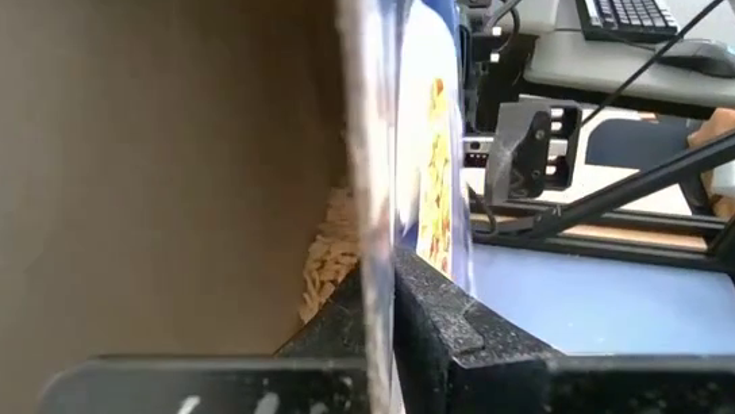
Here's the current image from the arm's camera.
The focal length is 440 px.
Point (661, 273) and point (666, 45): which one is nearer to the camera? point (661, 273)
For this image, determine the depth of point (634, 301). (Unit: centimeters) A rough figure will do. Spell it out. fifty centimetres
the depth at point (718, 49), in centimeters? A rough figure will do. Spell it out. sixty-nine centimetres
